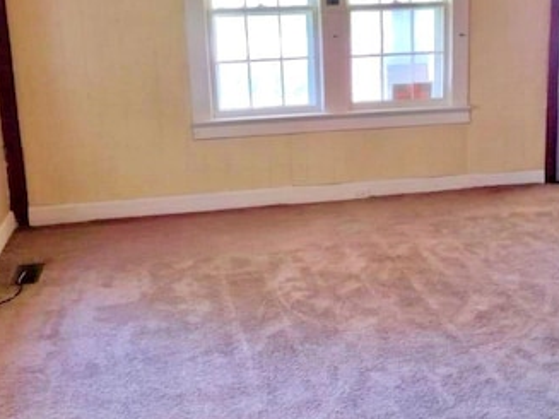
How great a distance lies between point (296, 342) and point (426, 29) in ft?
8.23

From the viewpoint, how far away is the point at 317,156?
483 cm

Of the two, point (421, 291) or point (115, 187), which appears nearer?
point (421, 291)

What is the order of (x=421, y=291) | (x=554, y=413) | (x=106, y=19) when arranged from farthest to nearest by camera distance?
(x=106, y=19) → (x=421, y=291) → (x=554, y=413)

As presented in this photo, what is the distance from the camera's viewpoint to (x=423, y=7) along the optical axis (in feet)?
15.2

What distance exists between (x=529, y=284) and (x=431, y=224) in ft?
3.16

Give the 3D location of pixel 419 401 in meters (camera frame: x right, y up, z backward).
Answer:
(0.48, -0.65, -2.60)

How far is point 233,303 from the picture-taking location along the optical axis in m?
3.47

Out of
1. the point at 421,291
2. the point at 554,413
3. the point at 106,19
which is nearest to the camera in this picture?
the point at 554,413

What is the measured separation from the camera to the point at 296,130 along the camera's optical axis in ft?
15.6

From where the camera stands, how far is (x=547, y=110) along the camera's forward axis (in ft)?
16.1

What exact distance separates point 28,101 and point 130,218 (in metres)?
0.91

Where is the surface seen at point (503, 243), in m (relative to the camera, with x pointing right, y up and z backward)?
(1.20, -0.19, -3.97)

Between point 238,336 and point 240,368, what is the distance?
266 millimetres

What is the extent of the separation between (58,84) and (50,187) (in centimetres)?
62

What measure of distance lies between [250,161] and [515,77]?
1.83 metres

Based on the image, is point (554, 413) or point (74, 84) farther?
point (74, 84)

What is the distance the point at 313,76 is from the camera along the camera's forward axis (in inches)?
185

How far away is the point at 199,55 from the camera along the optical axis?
4.55 meters

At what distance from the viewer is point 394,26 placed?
466 centimetres

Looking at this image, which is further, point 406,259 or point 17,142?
point 17,142

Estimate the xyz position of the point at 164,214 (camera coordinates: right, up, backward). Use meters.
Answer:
(-0.70, -0.02, -4.80)

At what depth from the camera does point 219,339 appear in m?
3.14
